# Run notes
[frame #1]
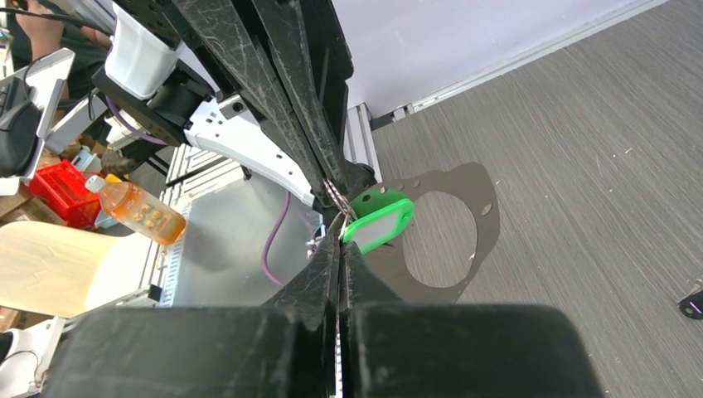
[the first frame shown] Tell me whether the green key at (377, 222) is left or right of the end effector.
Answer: right
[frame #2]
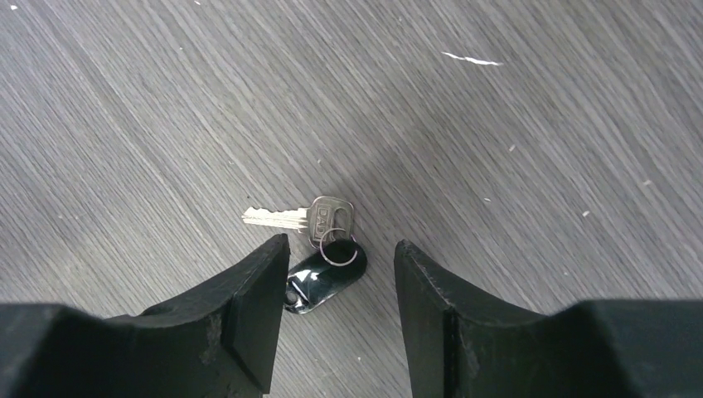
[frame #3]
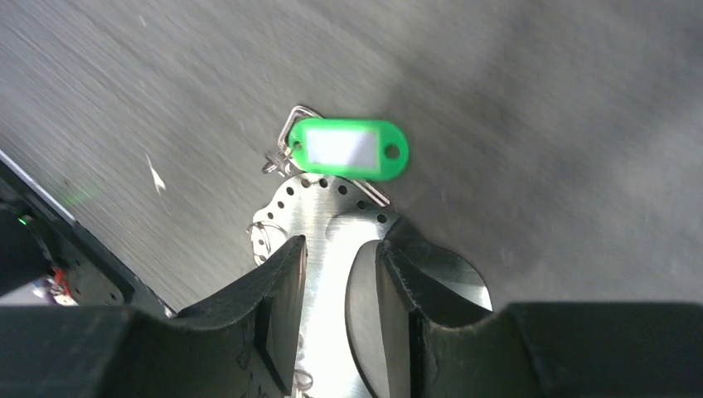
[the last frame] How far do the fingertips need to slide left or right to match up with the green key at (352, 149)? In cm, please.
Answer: right: 0.5
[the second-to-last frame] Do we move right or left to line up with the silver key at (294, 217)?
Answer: left
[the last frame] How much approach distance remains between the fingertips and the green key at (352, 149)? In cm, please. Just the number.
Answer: 1.9
